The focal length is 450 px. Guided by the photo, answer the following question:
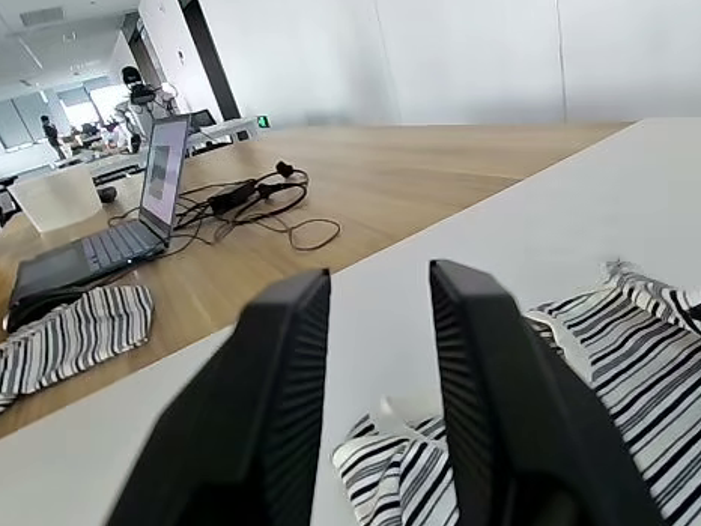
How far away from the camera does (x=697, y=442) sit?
0.25 m

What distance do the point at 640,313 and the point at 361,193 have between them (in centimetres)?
64.7

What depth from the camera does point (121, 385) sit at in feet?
1.47

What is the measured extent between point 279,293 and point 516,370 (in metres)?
0.04

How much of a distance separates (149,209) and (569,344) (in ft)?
3.06

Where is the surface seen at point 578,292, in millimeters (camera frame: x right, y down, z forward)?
(190, 25, 382)

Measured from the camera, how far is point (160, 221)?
92.5 cm

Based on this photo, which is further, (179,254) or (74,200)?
(74,200)

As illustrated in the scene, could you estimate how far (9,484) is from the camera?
36.5cm

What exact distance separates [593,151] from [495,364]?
79.1 cm

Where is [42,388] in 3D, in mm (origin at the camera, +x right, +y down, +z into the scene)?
(-338, 138, 501)

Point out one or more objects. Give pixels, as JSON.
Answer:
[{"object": "laptop", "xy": [106, 239]}]

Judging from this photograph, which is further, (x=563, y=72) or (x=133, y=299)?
(x=563, y=72)

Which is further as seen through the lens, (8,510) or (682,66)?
(682,66)

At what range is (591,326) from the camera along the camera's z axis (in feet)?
1.11

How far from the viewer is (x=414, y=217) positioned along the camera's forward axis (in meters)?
0.71

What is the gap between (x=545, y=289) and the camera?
1.312 ft

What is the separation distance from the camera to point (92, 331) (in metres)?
0.56
